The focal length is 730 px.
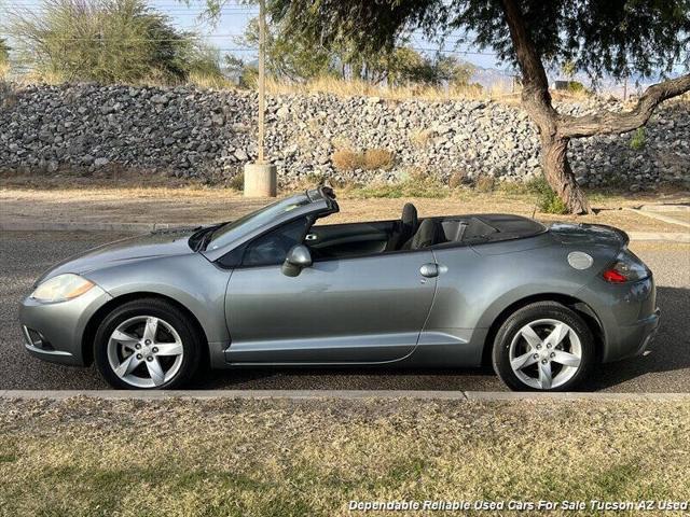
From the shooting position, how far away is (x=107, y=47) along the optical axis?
1352 inches

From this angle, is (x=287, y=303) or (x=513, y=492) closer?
(x=513, y=492)

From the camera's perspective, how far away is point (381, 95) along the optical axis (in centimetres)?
3161

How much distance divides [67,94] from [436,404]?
93.5 feet

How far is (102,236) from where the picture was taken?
13.1 metres

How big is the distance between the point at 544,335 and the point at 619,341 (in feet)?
1.67

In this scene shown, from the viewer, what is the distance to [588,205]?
17.3m

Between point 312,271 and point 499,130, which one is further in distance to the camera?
point 499,130

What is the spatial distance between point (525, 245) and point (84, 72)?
33.2m

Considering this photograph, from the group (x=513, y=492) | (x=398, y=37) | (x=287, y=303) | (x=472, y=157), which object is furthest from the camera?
(x=472, y=157)

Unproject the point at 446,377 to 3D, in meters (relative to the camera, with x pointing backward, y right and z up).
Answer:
(-5.43, 0.76, -0.89)

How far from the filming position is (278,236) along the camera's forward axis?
516cm

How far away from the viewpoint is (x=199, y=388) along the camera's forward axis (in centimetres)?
509

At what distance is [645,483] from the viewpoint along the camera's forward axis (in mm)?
3287

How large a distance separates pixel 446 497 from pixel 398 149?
26122 millimetres

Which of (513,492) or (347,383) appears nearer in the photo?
(513,492)

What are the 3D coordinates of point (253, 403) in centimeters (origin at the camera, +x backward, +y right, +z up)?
(-439, -55, -87)

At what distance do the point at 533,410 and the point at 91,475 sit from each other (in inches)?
96.1

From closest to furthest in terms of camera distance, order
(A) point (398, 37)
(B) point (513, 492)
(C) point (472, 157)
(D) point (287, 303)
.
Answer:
(B) point (513, 492) → (D) point (287, 303) → (A) point (398, 37) → (C) point (472, 157)

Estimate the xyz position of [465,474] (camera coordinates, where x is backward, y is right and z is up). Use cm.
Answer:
(-336, 55, -100)

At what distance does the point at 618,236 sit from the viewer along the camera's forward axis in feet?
18.2

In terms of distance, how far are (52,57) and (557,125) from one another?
26714mm

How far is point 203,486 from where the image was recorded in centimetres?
322
